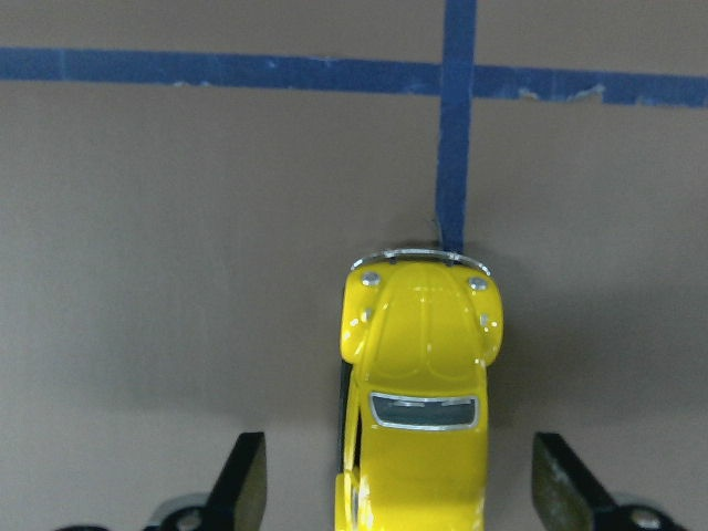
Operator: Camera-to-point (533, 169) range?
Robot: It's about 166 mm away.
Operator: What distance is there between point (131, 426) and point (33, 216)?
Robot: Around 76 mm, point to point.
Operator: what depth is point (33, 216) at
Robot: Approximately 164 mm.
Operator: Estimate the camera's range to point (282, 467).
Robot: 176 mm from the camera.
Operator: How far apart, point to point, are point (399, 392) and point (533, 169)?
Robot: The distance is about 84 mm.
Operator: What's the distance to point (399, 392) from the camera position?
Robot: That's 141 mm.
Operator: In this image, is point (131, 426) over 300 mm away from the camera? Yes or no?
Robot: no
